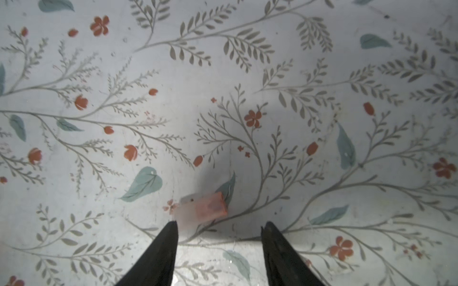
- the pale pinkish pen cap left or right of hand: Left
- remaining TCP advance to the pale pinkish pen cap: 21 mm
